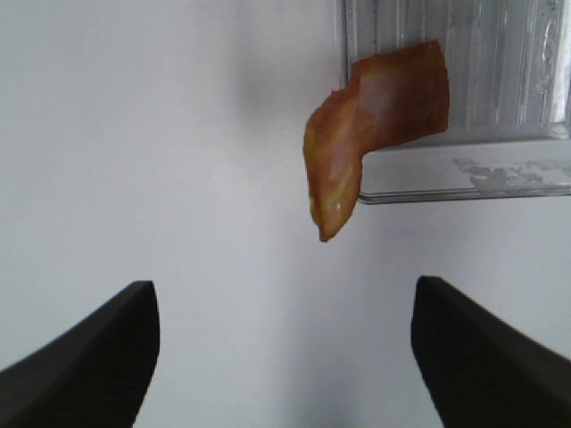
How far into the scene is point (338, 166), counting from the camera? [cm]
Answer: I'd estimate 14.2 cm.
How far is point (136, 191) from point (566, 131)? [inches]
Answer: Around 8.5 in, point to point.
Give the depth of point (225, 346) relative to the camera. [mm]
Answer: Estimated at 269 mm.
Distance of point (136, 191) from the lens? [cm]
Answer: Estimated at 23.8 cm.
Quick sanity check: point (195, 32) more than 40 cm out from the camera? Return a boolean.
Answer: False
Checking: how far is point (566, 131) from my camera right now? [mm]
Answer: 210 mm, roughly.
